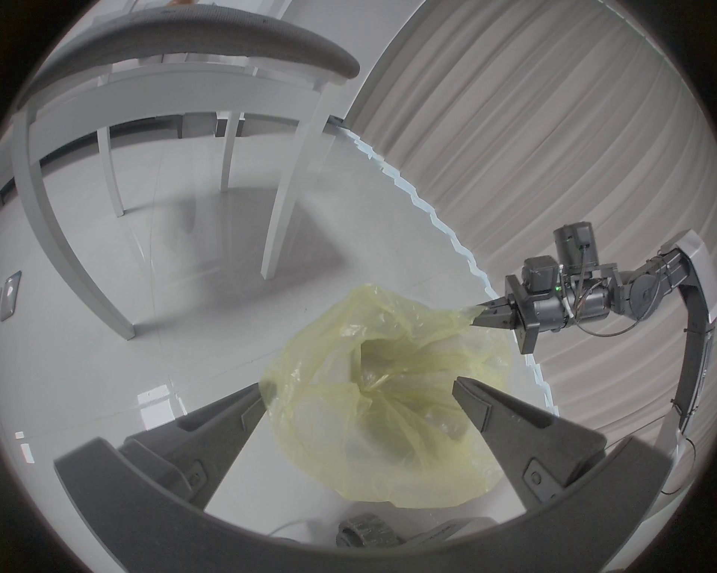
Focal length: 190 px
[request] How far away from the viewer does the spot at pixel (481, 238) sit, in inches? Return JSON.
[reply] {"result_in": 44.5}
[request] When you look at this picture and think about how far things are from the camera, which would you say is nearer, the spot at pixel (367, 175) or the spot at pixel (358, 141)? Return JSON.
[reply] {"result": "spot at pixel (367, 175)"}
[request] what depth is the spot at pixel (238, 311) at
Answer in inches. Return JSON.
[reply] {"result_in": 14.6}
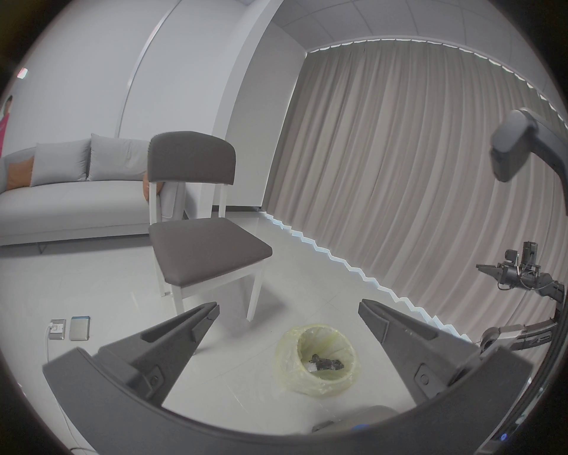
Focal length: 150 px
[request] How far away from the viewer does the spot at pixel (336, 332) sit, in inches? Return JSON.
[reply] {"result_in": 20.2}
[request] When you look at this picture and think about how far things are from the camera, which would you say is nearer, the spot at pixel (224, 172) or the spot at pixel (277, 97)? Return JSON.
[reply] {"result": "spot at pixel (224, 172)"}
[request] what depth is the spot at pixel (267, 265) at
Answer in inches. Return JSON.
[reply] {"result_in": 48.1}
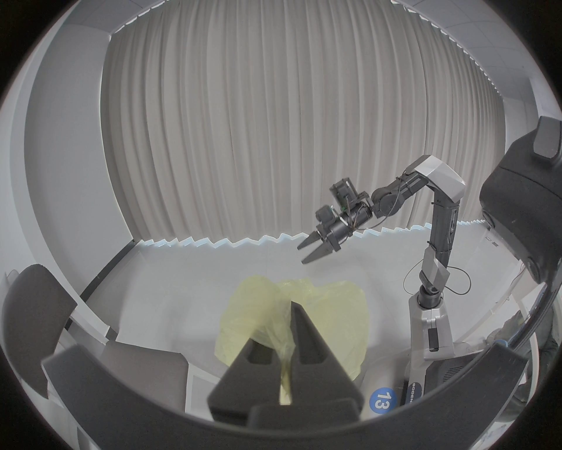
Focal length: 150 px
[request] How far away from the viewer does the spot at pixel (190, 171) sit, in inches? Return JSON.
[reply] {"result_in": 47.3}
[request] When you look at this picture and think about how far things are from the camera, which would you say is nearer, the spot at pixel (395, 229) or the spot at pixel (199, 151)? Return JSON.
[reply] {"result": "spot at pixel (199, 151)"}
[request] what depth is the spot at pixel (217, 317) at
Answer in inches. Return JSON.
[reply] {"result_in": 32.4}
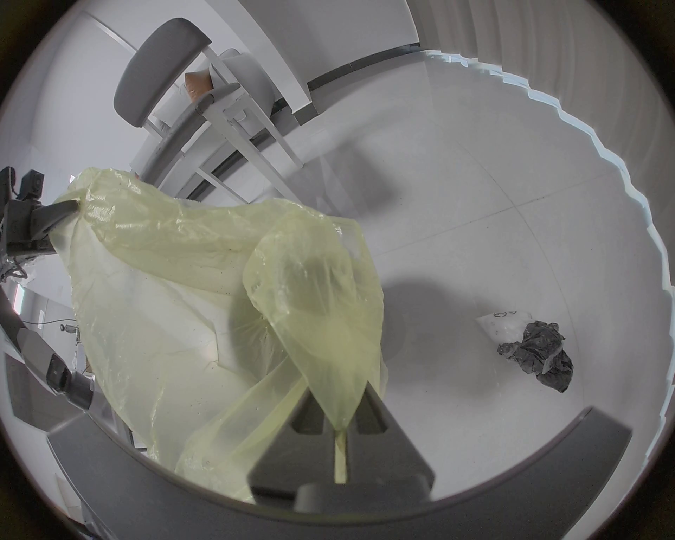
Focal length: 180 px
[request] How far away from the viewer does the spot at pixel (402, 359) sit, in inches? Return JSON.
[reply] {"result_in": 13.4}
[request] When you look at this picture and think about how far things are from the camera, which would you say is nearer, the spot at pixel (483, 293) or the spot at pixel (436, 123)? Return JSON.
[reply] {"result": "spot at pixel (483, 293)"}
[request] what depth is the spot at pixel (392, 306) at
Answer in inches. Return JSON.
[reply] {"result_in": 15.3}
